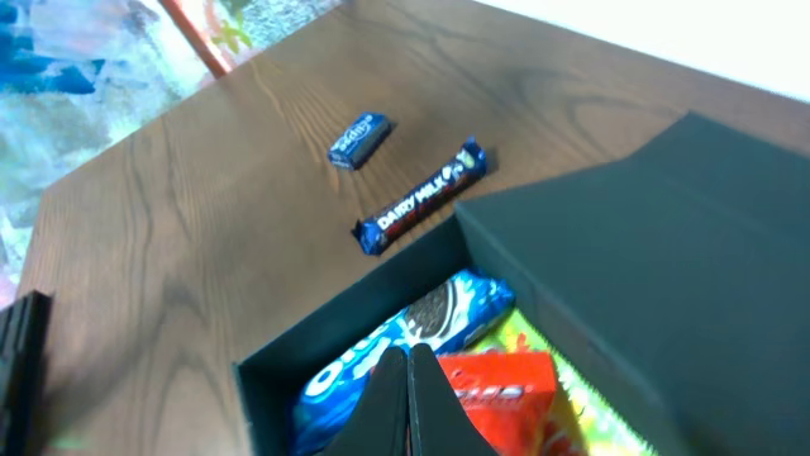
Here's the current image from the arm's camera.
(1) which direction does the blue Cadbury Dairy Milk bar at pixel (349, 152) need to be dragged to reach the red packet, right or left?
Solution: Right
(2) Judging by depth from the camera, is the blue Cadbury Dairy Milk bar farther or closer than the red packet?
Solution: Farther
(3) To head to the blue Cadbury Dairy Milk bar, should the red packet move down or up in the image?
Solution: Up
